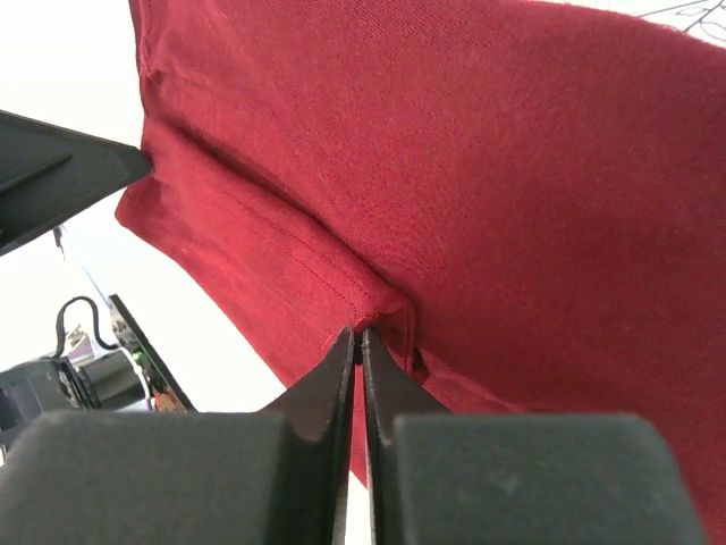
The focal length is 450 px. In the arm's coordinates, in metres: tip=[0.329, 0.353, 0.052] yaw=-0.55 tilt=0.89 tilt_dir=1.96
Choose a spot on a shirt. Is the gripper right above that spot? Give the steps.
Shirt: pixel (454, 149)
Spot straight below the gripper: (392, 318)
Offset right in the picture ≈ 0.016 m
Offset up in the picture ≈ 0.059 m
Picture right, in the arm's axes = (cos(yaw), sin(yaw)) = (cos(-0.55), sin(-0.55)) = (0.853, -0.523)
Picture up, in the arm's axes = (-sin(yaw), cos(yaw)) = (0.523, 0.853)
Move = offset right · picture right + offset up · picture up = 0.016 · (0.853, -0.523) + 0.059 · (0.523, 0.853) = (0.045, 0.042) m
Target = tip + move = (0.329, 0.353) + (0.045, 0.042) = (0.374, 0.395) m
Distance to move = √(0.045² + 0.042²) = 0.062 m
Lined up (within 0.02 m)? 0.062 ≥ 0.02, so no
